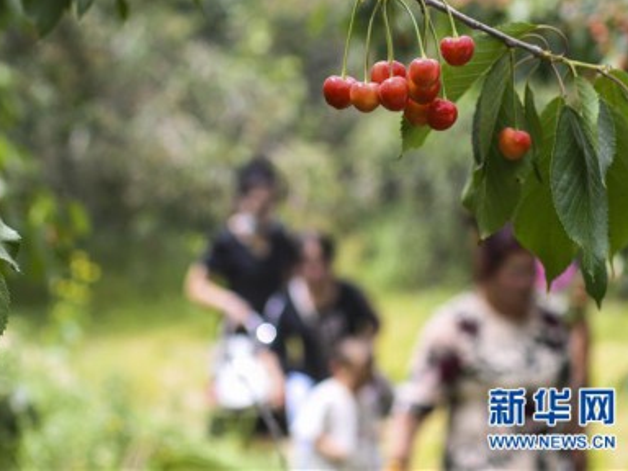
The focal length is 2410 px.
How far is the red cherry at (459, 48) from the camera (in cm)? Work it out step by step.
Opposite edges: (439, 50), (475, 50)
True span ≈ 2.1 cm
Apparent span = 475 - 439 = 36 px
Distance from the camera = focal length × true span / apparent span = 2410 × 2.1 / 36 = 140.6 cm
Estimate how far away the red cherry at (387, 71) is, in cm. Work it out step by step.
Opposite edges: (369, 75), (405, 66)
True span ≈ 2.2 cm
Apparent span = √((405 - 369)² + (75 - 66)²) = 37 px
Distance from the camera = focal length × true span / apparent span = 2410 × 2.2 / 37 = 143.3 cm
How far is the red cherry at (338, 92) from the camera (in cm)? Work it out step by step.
Opposite edges: (338, 75), (338, 109)
True span ≈ 2.0 cm
Apparent span = 109 - 75 = 34 px
Distance from the camera = focal length × true span / apparent span = 2410 × 2.0 / 34 = 141.8 cm
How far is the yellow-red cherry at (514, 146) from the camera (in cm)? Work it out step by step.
Opposite edges: (514, 127), (514, 161)
True span ≈ 2.0 cm
Apparent span = 161 - 127 = 34 px
Distance from the camera = focal length × true span / apparent span = 2410 × 2.0 / 34 = 141.8 cm
